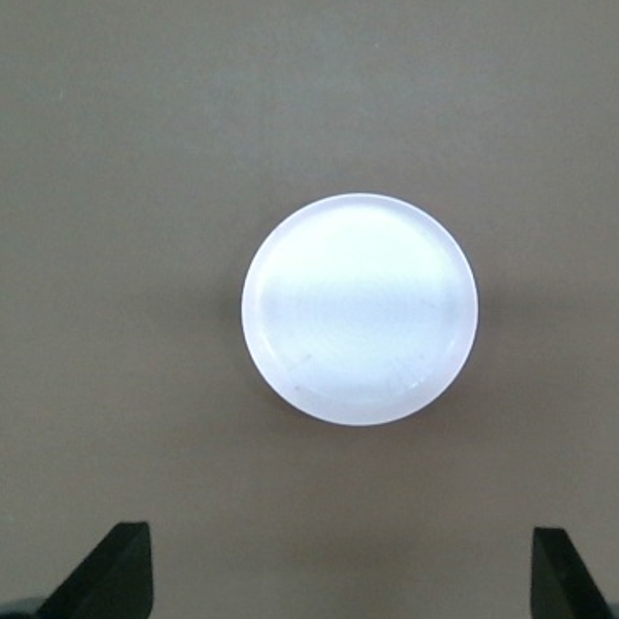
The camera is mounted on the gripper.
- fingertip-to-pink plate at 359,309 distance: 36.7 cm
